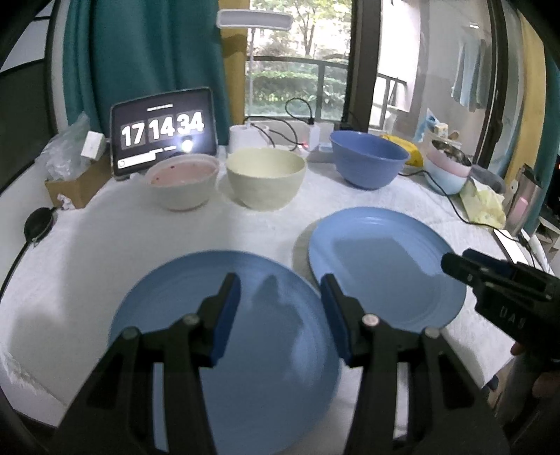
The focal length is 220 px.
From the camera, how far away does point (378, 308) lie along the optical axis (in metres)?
0.184

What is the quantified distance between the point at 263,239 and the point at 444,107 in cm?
267.1

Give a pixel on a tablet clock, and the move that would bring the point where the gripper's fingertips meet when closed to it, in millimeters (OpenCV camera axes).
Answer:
(163,134), offset (-248, -231, 256)

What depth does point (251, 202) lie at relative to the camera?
0.980 ft

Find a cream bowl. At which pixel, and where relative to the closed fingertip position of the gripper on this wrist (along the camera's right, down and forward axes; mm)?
[264, 182], offset (-16, -89, 133)

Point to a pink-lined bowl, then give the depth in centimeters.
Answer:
(182, 185), 25.5 centimeters

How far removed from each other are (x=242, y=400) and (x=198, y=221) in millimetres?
232

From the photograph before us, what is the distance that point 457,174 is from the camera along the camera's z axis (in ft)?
1.084

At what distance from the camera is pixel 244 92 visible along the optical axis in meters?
0.431

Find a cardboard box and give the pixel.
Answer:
(75,182)

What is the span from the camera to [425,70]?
1.389 meters

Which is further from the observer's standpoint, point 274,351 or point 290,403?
point 274,351

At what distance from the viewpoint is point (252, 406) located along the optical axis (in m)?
0.116

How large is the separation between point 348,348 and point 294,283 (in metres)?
0.128

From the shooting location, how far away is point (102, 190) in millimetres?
345

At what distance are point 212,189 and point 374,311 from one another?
270 millimetres

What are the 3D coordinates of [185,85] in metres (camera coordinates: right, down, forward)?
(-0.218, -0.331, 0.395)

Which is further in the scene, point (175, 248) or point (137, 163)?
point (137, 163)

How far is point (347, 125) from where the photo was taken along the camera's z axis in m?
0.452

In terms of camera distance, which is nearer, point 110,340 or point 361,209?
point 110,340

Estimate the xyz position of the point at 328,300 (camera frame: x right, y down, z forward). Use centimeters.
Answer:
(2.5, 3.7, 10.0)

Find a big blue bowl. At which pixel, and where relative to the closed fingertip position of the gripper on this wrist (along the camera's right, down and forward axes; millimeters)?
(368,159), offset (146, -142, 184)
